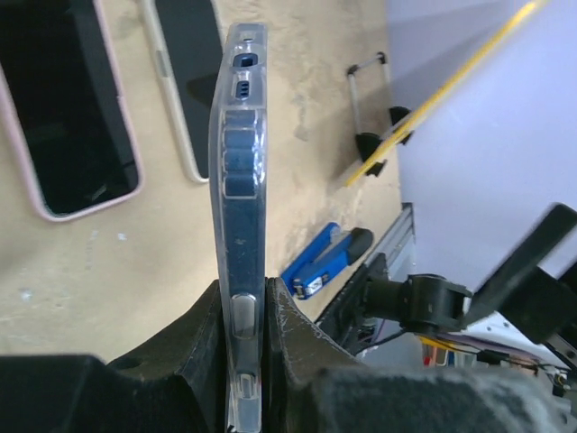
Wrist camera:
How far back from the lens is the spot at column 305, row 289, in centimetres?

44 centimetres

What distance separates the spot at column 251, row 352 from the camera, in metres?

0.10 metres

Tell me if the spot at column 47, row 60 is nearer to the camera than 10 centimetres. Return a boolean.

false

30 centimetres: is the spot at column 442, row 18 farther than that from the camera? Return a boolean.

true

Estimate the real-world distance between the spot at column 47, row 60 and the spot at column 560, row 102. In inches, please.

29 inches

